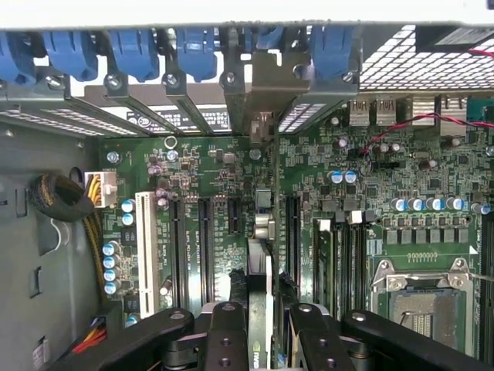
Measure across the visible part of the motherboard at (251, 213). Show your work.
True size ~ 26.5 cm
Endpoints: (118, 200), (484, 238)
Size in the image = sqrt((484 - 118)**2 + (238 - 200)**2) = 368 px
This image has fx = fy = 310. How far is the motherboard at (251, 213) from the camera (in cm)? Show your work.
Distance from the camera = focal length * true size / size in the image = 310 * 26.5 / 368 = 22.3 cm
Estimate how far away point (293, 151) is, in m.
0.215
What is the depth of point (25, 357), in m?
0.149
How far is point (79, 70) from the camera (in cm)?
9.6
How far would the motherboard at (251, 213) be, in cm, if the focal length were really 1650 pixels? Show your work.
Distance from the camera = focal length * true size / size in the image = 1650 * 26.5 / 368 = 118.8 cm
